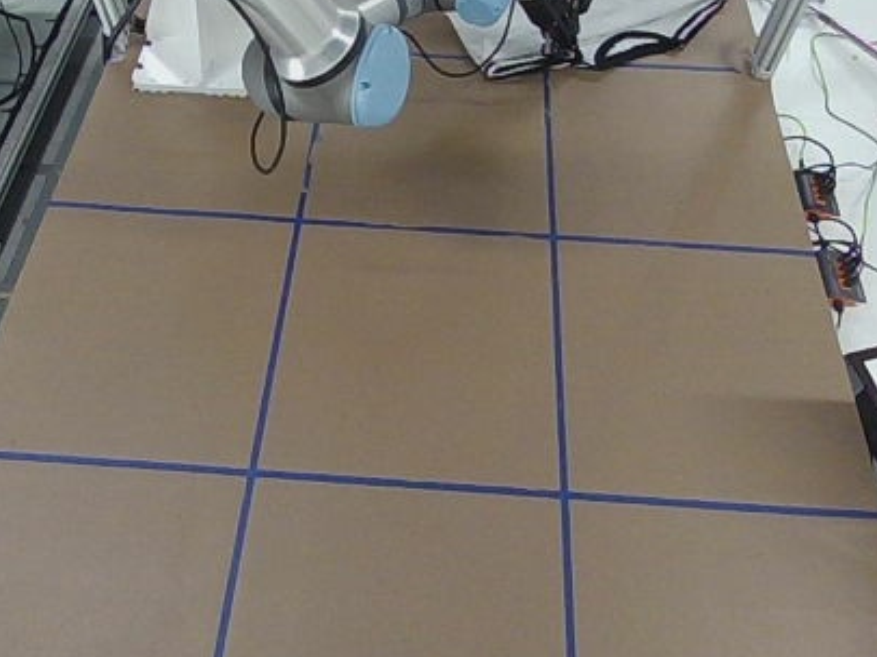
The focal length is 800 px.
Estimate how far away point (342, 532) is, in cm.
98.1
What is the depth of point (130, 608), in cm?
93.0
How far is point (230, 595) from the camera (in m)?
0.938
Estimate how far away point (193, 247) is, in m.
1.220
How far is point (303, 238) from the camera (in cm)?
123.4
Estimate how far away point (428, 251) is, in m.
1.223
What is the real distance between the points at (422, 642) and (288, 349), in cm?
41.8
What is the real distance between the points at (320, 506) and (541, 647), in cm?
30.5
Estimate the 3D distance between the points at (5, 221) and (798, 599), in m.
2.148
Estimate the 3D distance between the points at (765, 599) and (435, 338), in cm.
51.6
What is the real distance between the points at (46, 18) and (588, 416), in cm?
233.8
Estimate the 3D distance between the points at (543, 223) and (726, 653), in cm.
62.8
